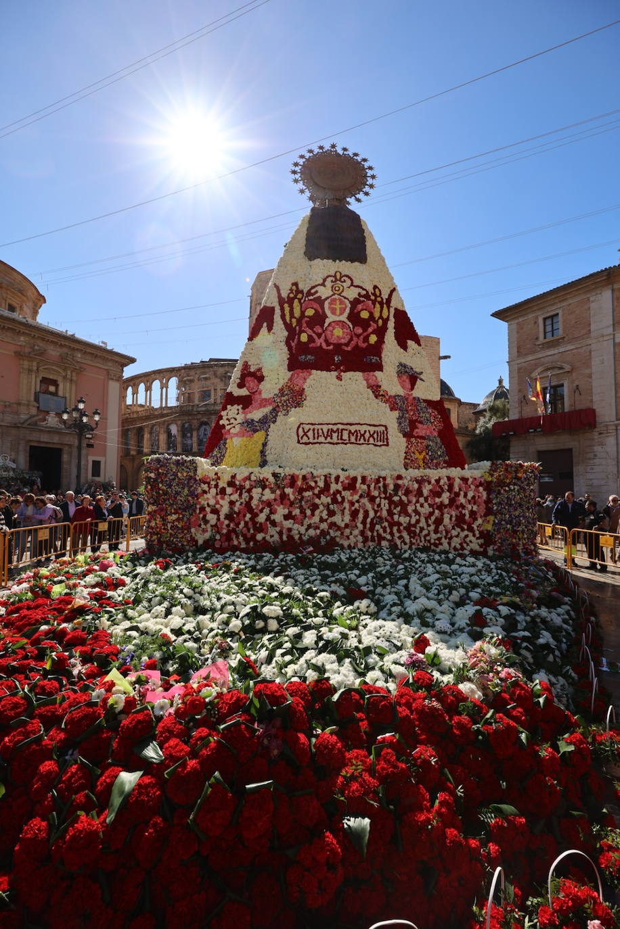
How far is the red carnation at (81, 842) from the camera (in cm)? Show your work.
Edges: (98, 822), (63, 866)
Real size ≈ 23.1 cm
Size in the image = √((98 - 63)² + (866 - 822)²) = 56 px
Focal length ≈ 460 px
Distance from the camera = focal length × real size / size in the image = 460 × 23.1 / 56 = 189.8 cm
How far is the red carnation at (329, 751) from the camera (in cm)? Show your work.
Edges: (329, 732), (329, 771)
Real size ≈ 19.0 cm
Size in the image = 771 - 732 = 39 px
Distance from the camera = focal length × real size / size in the image = 460 × 19.0 / 39 = 224.1 cm
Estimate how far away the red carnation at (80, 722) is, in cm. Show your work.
Edges: (66, 735), (99, 707)
Real size ≈ 22.5 cm
Size in the image = √((99 - 66)² + (735 - 707)²) = 43 px
Distance from the camera = focal length × real size / size in the image = 460 × 22.5 / 43 = 240.7 cm
